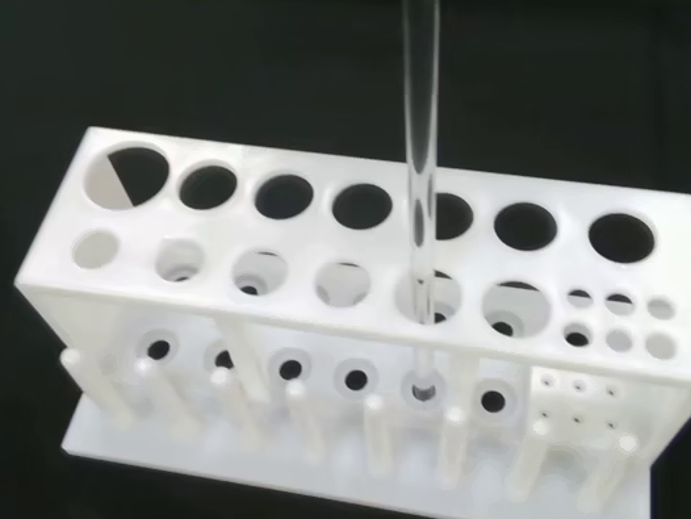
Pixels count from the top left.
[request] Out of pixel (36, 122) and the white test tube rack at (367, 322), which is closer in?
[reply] The white test tube rack at (367, 322).
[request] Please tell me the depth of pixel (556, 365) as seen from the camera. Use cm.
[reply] Around 25cm.
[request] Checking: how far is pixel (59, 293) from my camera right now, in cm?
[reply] Around 27cm.
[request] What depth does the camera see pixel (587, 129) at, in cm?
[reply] Around 40cm.
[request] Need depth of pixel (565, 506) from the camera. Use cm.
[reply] Around 30cm.
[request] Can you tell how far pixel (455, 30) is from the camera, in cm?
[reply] Around 45cm.
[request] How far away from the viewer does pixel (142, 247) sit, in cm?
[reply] Around 28cm.
